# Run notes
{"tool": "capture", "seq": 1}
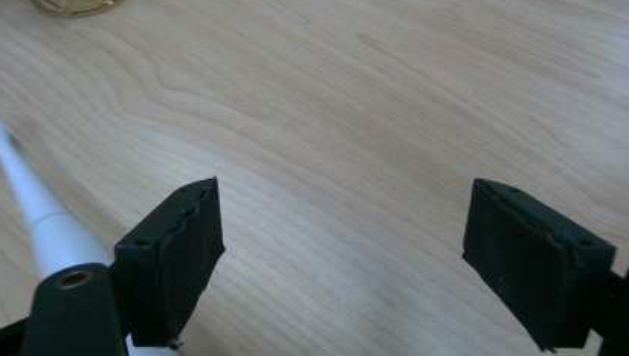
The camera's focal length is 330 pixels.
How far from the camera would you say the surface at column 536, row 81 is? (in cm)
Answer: Depth: 20.5 centimetres.
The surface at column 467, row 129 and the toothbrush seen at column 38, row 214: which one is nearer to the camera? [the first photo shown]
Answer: The toothbrush seen at column 38, row 214.
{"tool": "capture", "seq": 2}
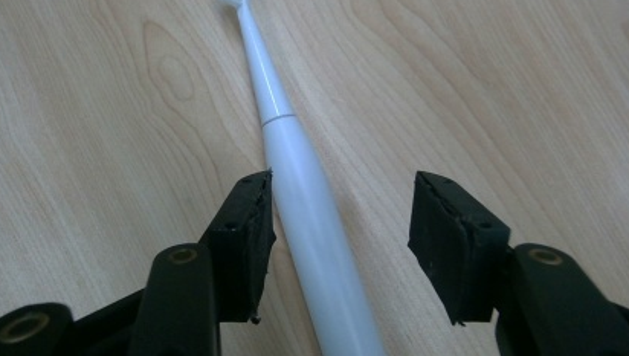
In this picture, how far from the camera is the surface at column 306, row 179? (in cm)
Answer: Depth: 14.0 centimetres.
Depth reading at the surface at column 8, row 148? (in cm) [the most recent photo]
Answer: That's 15.0 centimetres.
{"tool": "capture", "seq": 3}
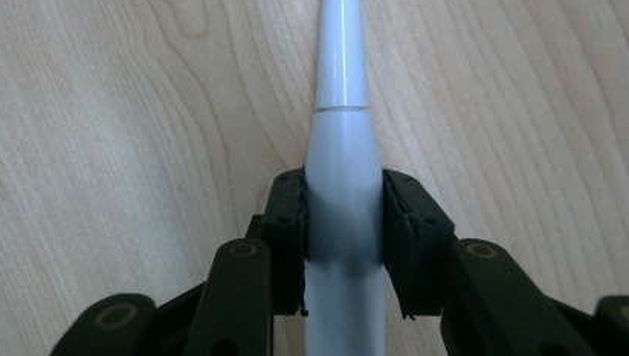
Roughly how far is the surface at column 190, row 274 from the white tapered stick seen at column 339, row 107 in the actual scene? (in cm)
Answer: Roughly 7.9 centimetres.
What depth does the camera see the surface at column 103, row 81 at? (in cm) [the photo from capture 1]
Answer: Its depth is about 19.7 centimetres.
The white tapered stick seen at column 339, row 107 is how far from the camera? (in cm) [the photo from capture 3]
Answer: 7.8 centimetres from the camera.
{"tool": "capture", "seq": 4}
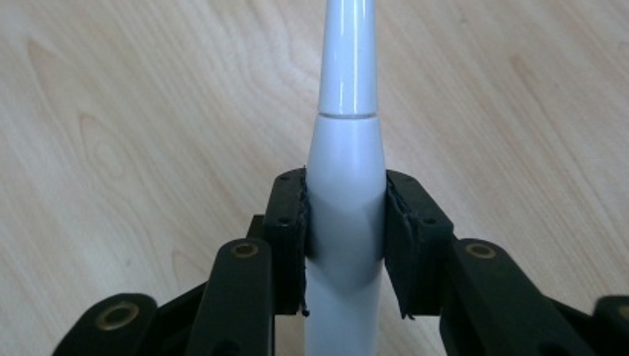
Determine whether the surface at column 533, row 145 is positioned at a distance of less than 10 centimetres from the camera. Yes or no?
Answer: No.
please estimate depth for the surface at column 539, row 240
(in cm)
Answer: 18.3 centimetres or so.
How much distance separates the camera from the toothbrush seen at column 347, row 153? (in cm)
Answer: Approximately 8.1 centimetres.
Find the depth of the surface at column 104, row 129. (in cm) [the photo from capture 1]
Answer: Estimated at 18.1 centimetres.
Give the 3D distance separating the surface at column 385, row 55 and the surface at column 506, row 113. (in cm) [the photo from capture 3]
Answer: 4.5 centimetres
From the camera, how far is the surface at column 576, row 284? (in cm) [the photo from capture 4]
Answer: It's about 18.1 centimetres away.
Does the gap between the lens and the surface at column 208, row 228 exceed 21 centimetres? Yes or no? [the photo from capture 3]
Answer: No.
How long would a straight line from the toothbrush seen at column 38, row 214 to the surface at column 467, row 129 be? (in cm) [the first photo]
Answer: Looks like 21.3 centimetres.
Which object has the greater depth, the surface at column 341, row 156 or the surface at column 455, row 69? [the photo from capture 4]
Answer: That's the surface at column 455, row 69.
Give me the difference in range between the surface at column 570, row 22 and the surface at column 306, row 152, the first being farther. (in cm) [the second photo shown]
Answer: Around 3.7 centimetres, I think.
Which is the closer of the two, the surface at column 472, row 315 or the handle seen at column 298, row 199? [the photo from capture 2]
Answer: The surface at column 472, row 315 sits closer.
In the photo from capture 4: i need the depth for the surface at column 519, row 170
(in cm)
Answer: Roughly 18.6 centimetres from the viewpoint.
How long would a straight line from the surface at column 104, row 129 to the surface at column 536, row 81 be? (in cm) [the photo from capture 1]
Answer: Around 25.7 centimetres.
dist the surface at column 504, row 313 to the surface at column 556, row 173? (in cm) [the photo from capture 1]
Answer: About 8.4 centimetres.
